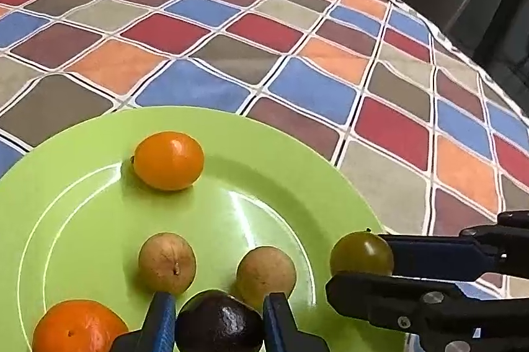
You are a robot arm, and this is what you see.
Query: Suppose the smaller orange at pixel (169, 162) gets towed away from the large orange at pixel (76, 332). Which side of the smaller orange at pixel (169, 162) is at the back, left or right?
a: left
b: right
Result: a
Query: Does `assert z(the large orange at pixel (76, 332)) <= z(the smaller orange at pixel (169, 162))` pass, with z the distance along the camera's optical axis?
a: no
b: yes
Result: b
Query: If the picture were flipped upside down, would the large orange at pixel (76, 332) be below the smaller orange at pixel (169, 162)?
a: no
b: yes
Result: a
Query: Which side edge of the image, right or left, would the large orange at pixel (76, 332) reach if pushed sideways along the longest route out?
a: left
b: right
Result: b
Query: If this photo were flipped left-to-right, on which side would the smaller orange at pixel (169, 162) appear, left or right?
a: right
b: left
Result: a
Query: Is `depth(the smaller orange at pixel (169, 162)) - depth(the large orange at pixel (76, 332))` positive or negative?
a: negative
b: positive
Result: b
